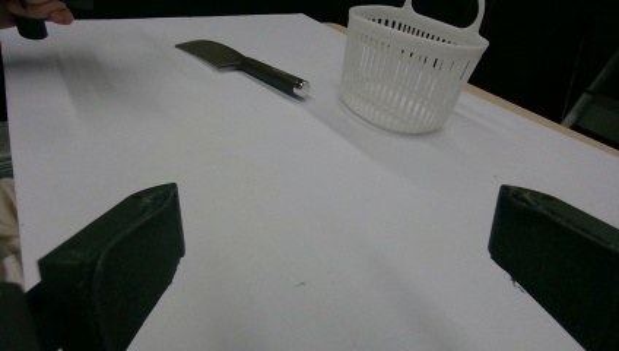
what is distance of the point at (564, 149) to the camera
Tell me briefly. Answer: 34.4 centimeters or so.
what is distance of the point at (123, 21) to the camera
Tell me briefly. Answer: 49.7 centimeters or so.
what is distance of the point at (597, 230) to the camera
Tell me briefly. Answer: 6.2 centimeters or so.
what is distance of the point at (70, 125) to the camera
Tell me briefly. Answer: 26.9 centimeters or so.
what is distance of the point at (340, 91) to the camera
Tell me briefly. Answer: 36.8 centimeters or so.
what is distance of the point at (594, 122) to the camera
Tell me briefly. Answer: 134.3 centimeters or so.
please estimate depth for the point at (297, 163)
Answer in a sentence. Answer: The depth is 26.7 centimeters.
